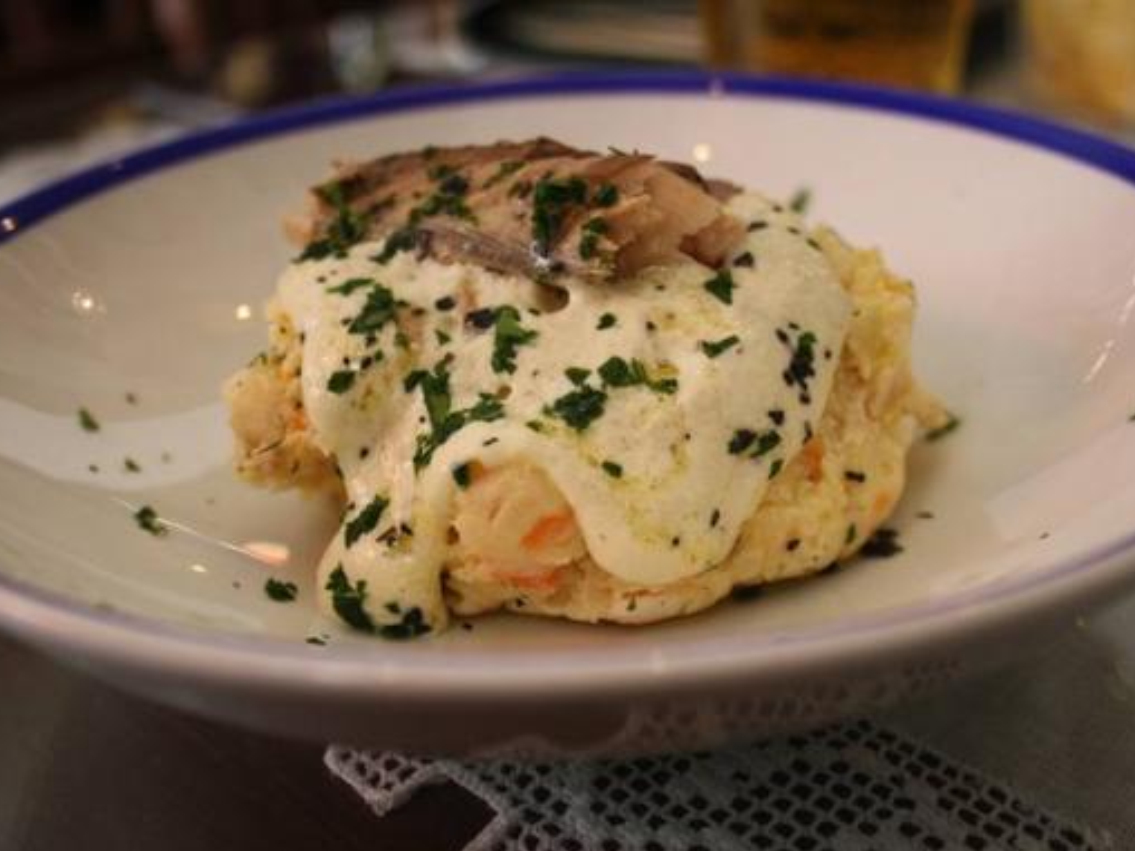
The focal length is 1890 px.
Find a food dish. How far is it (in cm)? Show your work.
Location: (575, 387)
Opposite edges: (233, 380), (943, 414)
Size in pixels = sqrt((943 - 233)^2 + (414 - 380)^2) = 711 px
Physical size: about 12.0 cm
Distance = focal length * physical size / size in pixels = 1890 * 12.0 / 711 = 31.9 cm
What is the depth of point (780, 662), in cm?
23.6
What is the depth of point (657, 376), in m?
0.31
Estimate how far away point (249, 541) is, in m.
0.34
